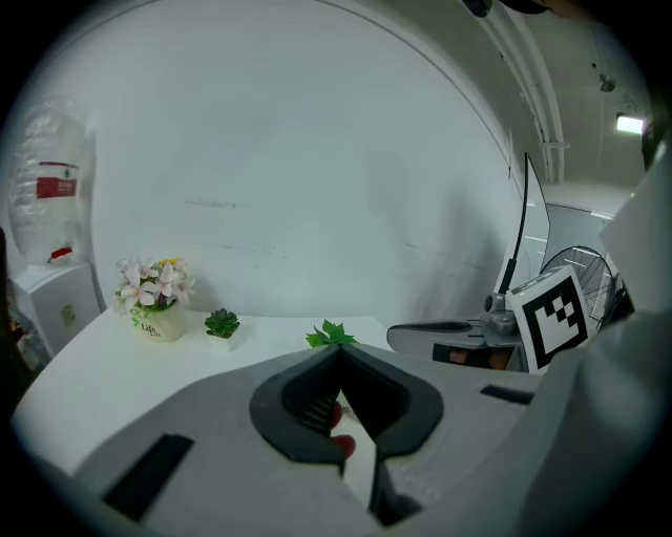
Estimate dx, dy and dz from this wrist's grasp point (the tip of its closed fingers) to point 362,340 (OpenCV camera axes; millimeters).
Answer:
(68, 168, 343)

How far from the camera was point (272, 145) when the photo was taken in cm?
36.6

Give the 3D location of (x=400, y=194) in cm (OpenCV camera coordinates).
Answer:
(24.3, -28.5, 56.0)

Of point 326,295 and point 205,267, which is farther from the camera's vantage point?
point 326,295

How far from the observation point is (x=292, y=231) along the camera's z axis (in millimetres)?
462

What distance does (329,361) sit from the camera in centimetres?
9.0

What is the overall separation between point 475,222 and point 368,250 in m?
0.847

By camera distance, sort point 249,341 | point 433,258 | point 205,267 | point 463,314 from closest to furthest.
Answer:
point 249,341, point 205,267, point 433,258, point 463,314

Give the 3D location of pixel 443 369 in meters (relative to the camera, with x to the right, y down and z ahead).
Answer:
(0.054, 0.053, 0.064)

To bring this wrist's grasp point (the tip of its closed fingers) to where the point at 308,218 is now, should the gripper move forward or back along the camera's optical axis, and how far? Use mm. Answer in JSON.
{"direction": "forward", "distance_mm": 358}

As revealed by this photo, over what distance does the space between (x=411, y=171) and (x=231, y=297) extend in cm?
80.2

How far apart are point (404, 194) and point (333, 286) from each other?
45.6 centimetres

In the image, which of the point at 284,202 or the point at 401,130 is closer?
the point at 284,202

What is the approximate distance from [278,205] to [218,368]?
16.94 inches

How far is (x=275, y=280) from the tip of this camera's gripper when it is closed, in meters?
0.428

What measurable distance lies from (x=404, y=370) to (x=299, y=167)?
1.676ft

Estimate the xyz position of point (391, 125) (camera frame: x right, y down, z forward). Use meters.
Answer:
(0.201, -0.539, 0.462)

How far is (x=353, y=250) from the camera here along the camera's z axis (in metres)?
0.555

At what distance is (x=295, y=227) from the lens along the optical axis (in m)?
0.462

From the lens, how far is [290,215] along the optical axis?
0.446m

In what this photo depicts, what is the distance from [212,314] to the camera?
10.92 inches

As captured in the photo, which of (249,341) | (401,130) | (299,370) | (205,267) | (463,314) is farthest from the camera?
(463,314)

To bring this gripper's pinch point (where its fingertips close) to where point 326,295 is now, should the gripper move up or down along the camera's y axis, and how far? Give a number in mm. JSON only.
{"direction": "down", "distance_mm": 47}

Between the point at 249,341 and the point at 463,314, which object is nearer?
the point at 249,341

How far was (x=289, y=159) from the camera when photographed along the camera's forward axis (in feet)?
1.299

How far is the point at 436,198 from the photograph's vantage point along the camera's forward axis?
636mm

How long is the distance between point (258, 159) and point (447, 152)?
844mm
